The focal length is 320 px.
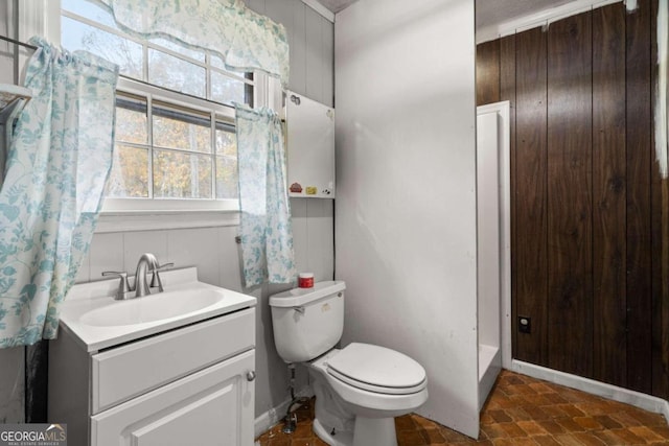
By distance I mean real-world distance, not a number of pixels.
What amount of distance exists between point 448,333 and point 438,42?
1557 millimetres

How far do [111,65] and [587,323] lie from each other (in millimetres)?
2831

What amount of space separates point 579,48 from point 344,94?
1519 millimetres

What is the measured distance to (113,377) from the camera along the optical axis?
0.83 metres

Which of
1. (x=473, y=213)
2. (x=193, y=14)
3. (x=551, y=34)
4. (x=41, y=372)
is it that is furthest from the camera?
(x=551, y=34)

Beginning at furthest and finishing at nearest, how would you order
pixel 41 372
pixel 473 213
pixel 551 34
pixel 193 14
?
pixel 551 34 > pixel 473 213 > pixel 193 14 > pixel 41 372

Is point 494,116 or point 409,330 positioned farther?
point 494,116

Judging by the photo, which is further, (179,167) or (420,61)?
(420,61)

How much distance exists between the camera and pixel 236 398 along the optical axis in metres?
1.15

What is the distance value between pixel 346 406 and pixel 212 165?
4.18ft

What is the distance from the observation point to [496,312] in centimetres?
235

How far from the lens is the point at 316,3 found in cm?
201

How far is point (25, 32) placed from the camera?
39.7 inches

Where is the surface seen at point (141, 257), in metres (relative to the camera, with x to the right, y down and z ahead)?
(-0.71, 0.13, 1.19)

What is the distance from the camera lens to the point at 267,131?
1617 millimetres

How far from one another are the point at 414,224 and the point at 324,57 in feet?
4.02

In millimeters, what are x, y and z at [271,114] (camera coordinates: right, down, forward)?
(-318, -546, 1622)

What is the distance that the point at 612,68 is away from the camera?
195 centimetres

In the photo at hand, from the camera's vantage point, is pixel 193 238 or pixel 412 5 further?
pixel 412 5

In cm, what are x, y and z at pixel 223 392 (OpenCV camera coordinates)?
(-38, 58, 110)

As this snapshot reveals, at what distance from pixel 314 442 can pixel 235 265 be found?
97cm

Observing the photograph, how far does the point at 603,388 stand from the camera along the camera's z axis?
6.59 feet

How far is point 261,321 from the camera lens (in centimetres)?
172
